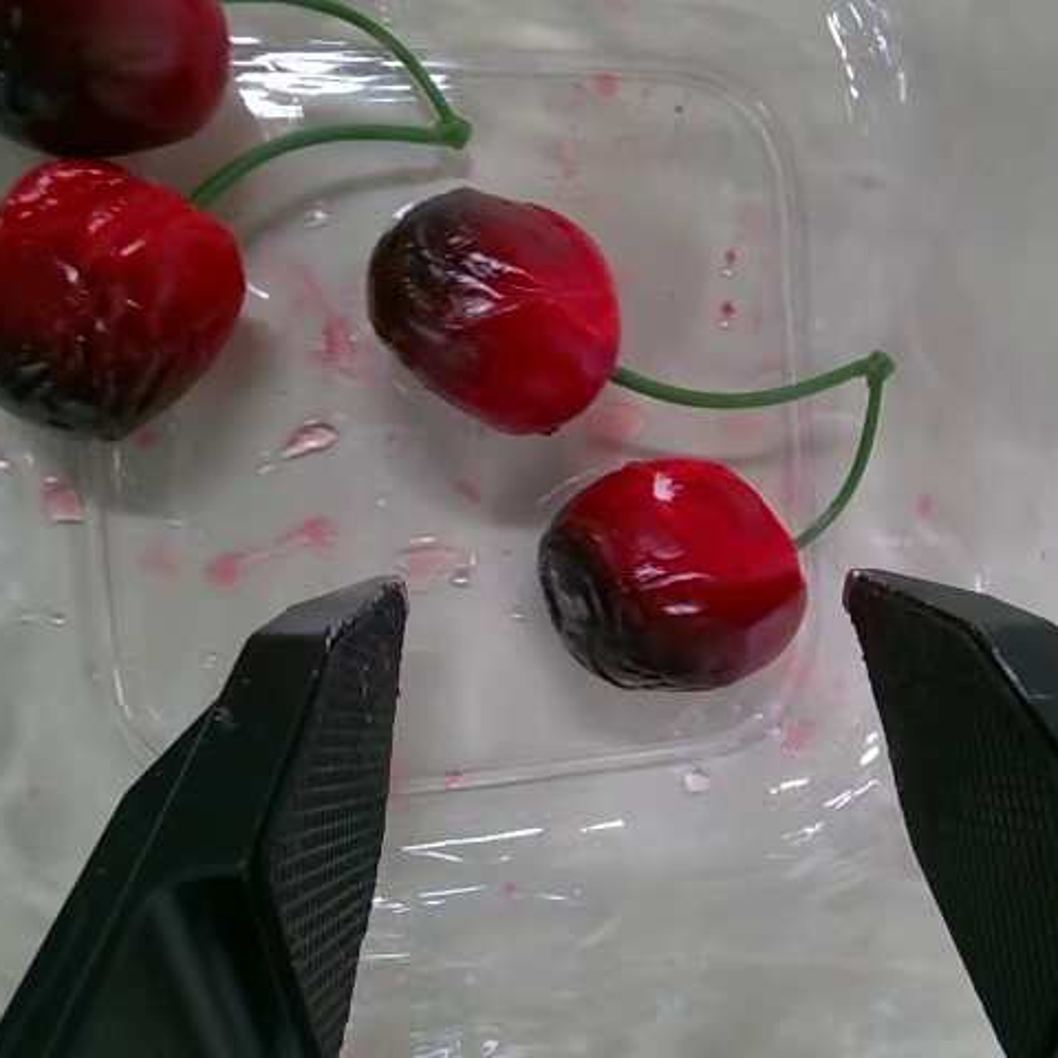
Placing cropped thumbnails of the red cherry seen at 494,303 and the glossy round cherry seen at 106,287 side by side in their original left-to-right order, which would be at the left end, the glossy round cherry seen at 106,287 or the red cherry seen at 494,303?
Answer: The glossy round cherry.
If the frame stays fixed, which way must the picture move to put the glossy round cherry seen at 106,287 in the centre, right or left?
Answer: Right.
